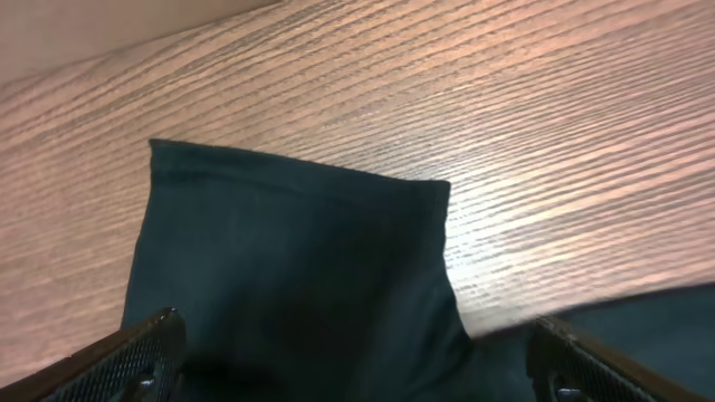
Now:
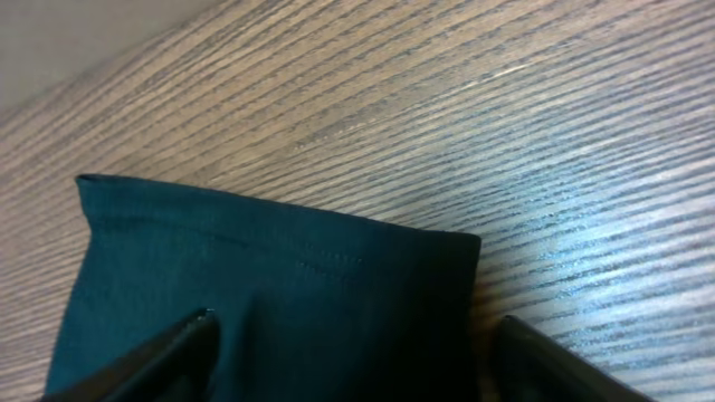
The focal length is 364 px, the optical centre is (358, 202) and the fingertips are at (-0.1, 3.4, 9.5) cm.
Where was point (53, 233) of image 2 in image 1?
[103, 188]
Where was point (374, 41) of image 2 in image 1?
[377, 58]
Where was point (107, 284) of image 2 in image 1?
[174, 224]
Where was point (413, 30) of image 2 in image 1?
[403, 54]
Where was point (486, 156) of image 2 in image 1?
[449, 138]
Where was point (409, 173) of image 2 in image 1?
[402, 147]
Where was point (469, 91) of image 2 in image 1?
[438, 97]
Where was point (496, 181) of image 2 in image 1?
[454, 153]
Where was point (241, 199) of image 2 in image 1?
[292, 161]
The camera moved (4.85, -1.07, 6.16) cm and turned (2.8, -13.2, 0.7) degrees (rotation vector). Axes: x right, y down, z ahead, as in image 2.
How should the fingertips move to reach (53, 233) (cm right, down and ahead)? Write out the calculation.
Same point in image 1: (103, 188)
Lens distortion: small
With the camera's turn undone = (103, 188) rotated by (-2.8, 13.2, -0.7) degrees = (212, 209)
Shift in x = 212 - 53 = 159 px
Pixels from centre = 212 - 358 = -146 px
Depth = (focal length × move right - pixels from centre × move ahead) / shift = (364 × 4.85 - (-146) × 6.16) / 159 = (1765.4 - (-899.36)) / 159 = 2664.76 / 159 = 16.8 cm
Right of the camera ≈ -14.3 cm
Down from the camera ≈ 1.5 cm
From the fingertips = (right, down, depth) - fingertips = (-14.3, 1.5, 16.8) - (-0.1, 3.4, 9.5) = (-14.2, -1.9, 7.3) cm
If I closed now, would that point be between the fingertips? no
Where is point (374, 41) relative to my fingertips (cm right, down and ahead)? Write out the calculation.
Same point in image 1: (377, 58)
Lens distortion: small
With the camera's turn undone = (377, 58) rotated by (-2.8, 13.2, -0.7) degrees = (461, 72)
Shift in x = 461 - 374 = 87 px
Pixels from centre = 461 - 358 = 103 px
Depth = (focal length × move right - pixels from centre × move ahead) / shift = (364 × 4.85 - 103 × 6.16) / 87 = (1765.4 - 634.48) / 87 = 1130.92 / 87 = 13.0 cm
Right of the camera = (x - centre x) × depth / focal length = (374 - 358) × 13.0 / 364 = 0.6 cm
Down from the camera = (y - centre y) × depth / focal length = (41 - 202) × 13.0 / 364 = -5.8 cm
From the fingertips = (right, down, depth) - fingertips = (0.6, -5.8, 13.0) - (-0.1, 3.4, 9.5) = (0.7, -9.2, 3.5) cm
If I closed now, would that point be between the fingertips? no
